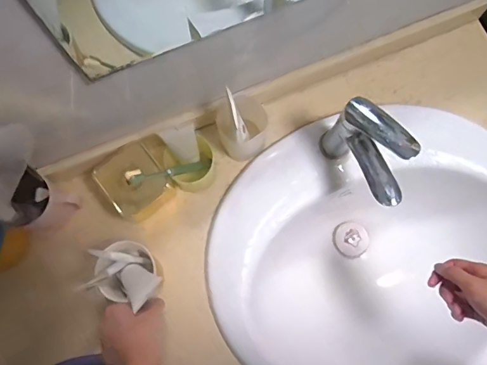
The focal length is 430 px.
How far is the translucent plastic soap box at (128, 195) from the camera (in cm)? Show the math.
Edge pixels: (114, 152), (158, 209)
True size ≈ 11.4 cm
Apparent size = √((158 - 114)² + (209 - 152)²) = 72 px
Distance from the camera = focal length · true size / apparent size = 430 · 11.4 / 72 = 68.1 cm
